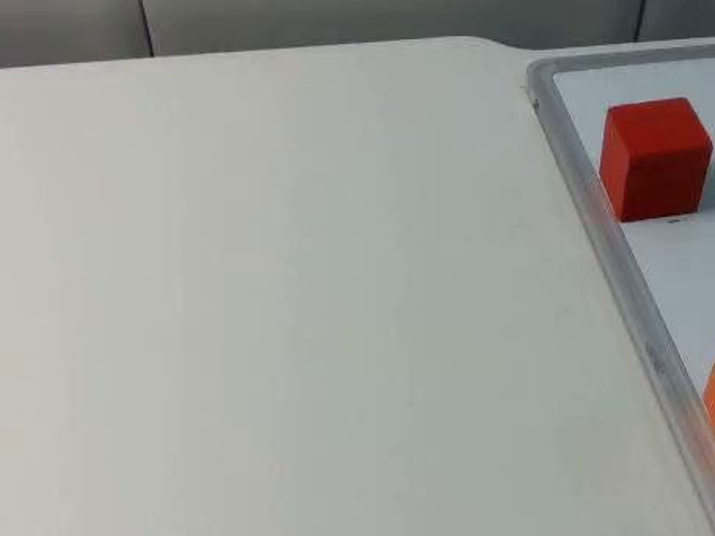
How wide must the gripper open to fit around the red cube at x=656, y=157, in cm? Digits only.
6.6
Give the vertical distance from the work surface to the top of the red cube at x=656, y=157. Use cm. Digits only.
5.4
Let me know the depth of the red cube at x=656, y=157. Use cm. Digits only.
55.8
